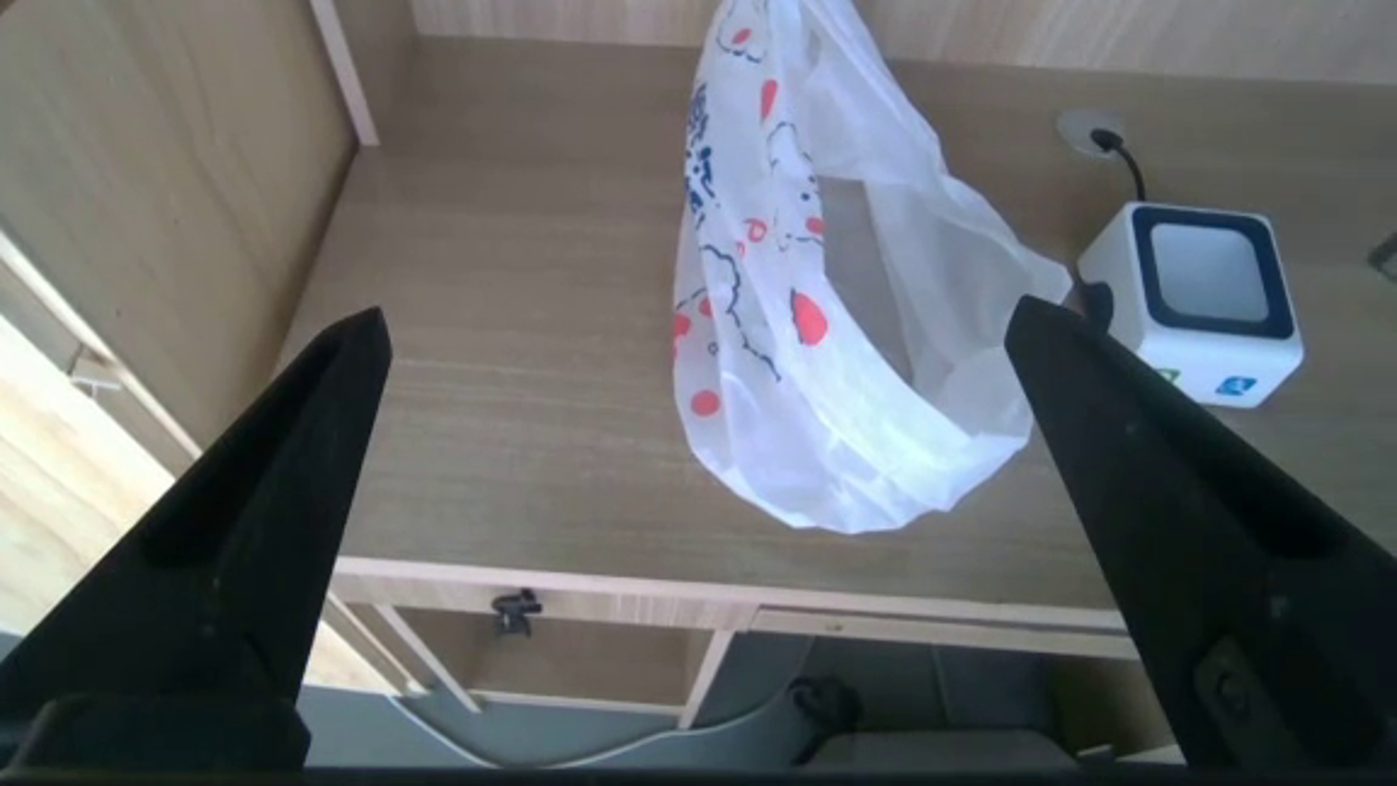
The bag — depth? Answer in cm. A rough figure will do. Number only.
38

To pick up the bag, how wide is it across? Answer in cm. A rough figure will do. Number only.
27

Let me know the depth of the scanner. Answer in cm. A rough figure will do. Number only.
48

